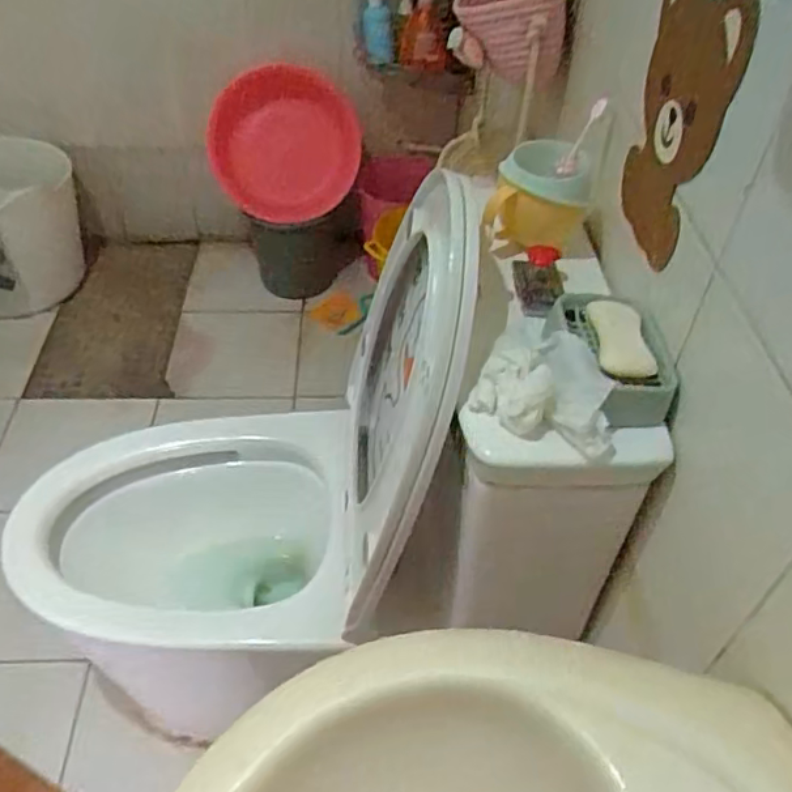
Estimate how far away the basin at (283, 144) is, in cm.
177.4
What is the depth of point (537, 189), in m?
0.699
